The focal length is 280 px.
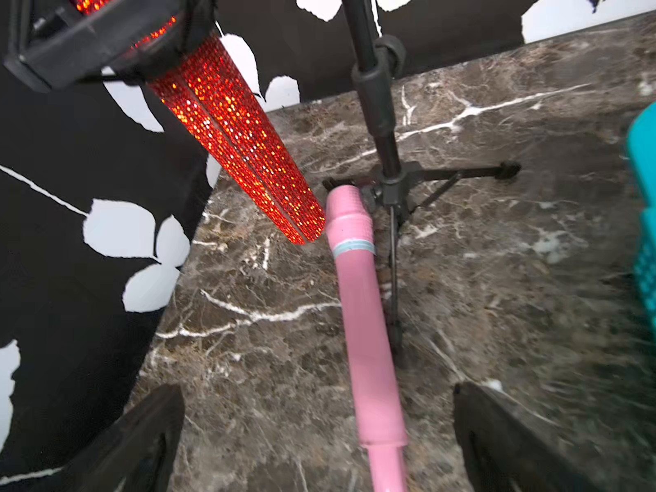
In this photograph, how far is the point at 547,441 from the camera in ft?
0.58

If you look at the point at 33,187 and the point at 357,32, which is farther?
the point at 33,187

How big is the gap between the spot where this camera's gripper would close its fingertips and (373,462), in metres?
0.12

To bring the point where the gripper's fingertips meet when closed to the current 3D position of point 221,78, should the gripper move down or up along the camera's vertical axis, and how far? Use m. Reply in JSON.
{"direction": "up", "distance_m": 0.124}

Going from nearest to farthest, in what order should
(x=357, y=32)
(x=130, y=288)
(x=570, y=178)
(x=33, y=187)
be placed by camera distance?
(x=357, y=32) < (x=570, y=178) < (x=33, y=187) < (x=130, y=288)

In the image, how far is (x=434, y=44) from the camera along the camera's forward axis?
0.36 m

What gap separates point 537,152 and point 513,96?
0.08 meters

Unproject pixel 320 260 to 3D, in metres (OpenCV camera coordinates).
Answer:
(-0.009, 0.013, 0.290)

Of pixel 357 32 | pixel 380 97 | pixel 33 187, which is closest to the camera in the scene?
pixel 357 32

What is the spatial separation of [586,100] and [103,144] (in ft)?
1.71

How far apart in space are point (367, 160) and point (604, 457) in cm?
28.7

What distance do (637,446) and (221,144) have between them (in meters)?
0.28

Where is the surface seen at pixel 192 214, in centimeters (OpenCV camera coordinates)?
(-22.3, -4.9, 44.0)

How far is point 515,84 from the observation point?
0.993ft

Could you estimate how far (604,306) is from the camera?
196mm

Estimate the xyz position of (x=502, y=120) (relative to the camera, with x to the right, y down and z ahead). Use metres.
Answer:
(0.178, -0.121, 0.288)

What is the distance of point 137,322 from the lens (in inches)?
14.19

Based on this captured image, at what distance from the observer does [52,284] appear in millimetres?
282

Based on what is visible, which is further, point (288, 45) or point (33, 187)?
point (288, 45)

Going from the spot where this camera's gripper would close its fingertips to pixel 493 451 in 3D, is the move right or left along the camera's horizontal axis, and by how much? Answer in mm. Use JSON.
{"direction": "right", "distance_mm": 49}

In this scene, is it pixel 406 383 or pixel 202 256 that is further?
pixel 202 256

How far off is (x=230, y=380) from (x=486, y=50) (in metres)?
0.46

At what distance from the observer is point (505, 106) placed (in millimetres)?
295

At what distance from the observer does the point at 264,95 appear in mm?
463

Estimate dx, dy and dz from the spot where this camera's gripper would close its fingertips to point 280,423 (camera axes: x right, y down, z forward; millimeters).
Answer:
(-36, 90, 135)

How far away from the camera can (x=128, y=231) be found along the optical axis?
1.154 ft

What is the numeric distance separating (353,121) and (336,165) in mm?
71
